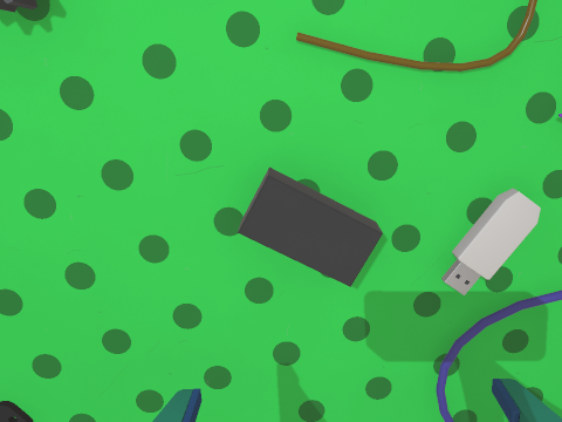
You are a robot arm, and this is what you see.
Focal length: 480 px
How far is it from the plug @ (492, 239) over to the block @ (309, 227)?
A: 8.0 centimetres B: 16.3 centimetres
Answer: A
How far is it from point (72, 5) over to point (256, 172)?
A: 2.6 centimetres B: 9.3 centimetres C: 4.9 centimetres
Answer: B
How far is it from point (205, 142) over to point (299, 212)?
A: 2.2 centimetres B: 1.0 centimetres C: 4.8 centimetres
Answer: C
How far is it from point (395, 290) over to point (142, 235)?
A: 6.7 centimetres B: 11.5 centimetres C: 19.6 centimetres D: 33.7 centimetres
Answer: B
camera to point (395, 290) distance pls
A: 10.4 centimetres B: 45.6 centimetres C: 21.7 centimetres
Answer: C
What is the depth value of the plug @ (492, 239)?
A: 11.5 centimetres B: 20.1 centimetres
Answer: B
